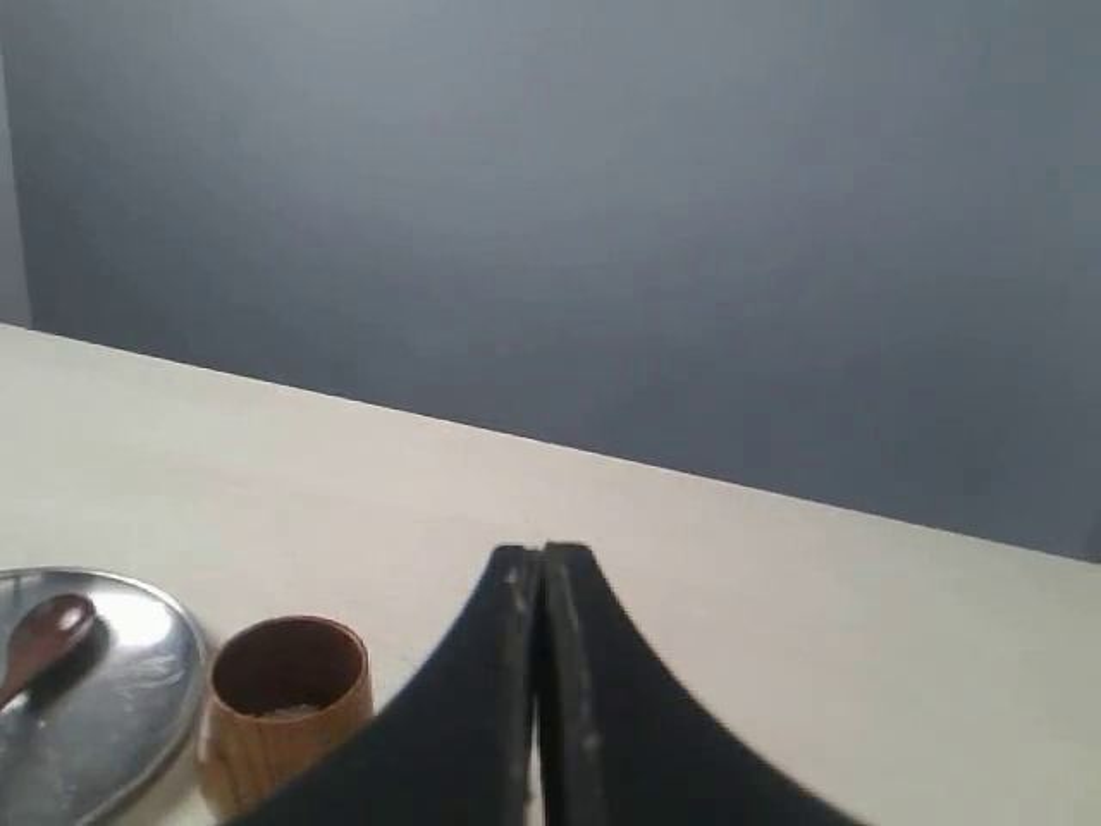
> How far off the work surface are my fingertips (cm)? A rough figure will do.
27
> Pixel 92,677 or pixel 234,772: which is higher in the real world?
pixel 234,772
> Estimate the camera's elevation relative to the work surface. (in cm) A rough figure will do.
34
